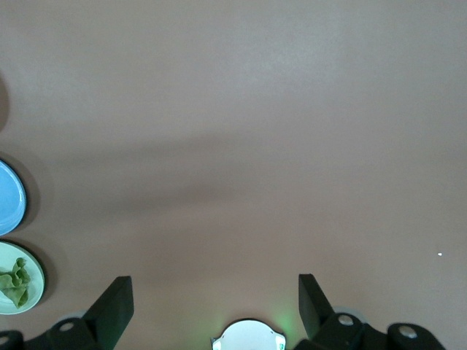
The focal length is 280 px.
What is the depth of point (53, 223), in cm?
64.2
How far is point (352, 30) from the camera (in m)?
0.521
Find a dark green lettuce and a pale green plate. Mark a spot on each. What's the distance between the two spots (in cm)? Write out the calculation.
Dark green lettuce: pixel (12, 283), depth ≈ 65.3 cm
Pale green plate: pixel (31, 291), depth ≈ 67.0 cm
Offset across the image ≈ 4.1 cm
Depth offset = 67.0 − 65.3 = 1.7 cm
Total distance = √(offset across the image² + depth offset²) = √(4.1² + 1.7²) = 4.4 cm
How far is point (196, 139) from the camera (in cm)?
58.2
